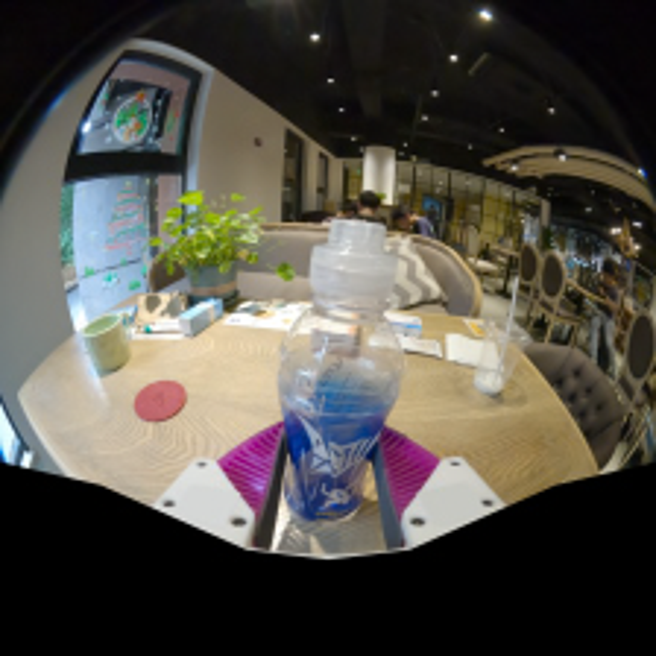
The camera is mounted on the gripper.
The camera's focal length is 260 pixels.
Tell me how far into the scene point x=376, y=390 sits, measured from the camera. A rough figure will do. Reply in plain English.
Roughly 10 cm.
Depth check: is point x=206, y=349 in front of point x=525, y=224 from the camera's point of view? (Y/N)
Y.
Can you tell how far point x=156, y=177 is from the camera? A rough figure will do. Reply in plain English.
Estimated at 123 cm.
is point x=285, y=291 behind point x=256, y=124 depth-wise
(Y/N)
N.
